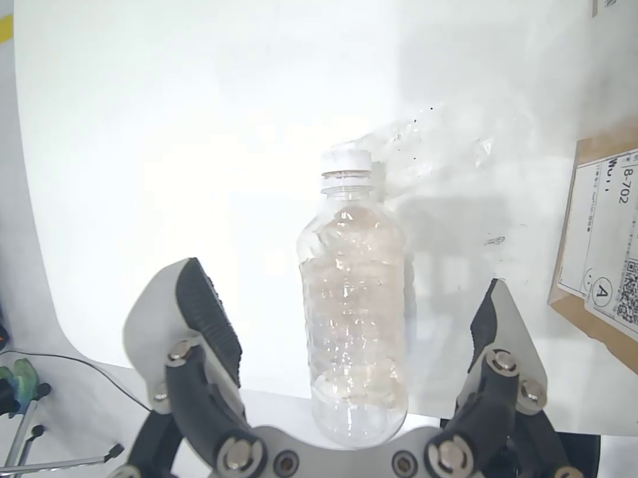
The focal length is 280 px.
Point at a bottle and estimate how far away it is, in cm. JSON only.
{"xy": [352, 247], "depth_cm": 17.1}
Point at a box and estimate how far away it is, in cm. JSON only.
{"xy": [585, 315], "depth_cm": 14.3}
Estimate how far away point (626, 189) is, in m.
0.116
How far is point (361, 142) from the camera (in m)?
0.187
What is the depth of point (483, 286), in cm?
19.5
